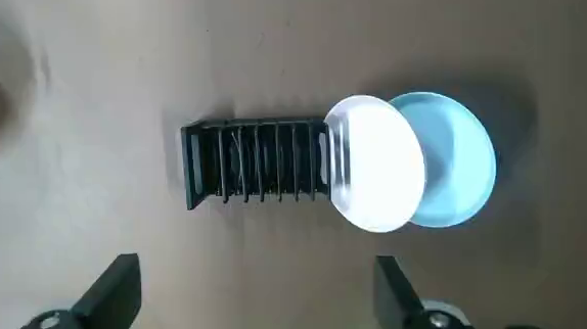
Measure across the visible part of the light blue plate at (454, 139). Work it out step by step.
Physical size ≈ 17.4 cm
Edges: (436, 93), (459, 223)
Apparent size = √((459 - 436)² + (223 - 93)²) = 132 px
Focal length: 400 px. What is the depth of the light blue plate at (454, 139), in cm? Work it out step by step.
Depth = focal length · physical size / apparent size = 400 · 17.4 / 132 = 52.7 cm
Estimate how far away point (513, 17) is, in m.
0.583
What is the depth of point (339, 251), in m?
0.637
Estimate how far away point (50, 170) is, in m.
0.650
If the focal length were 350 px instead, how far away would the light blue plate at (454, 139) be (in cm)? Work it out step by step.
Depth = focal length · physical size / apparent size = 350 · 17.4 / 132 = 46.1 cm
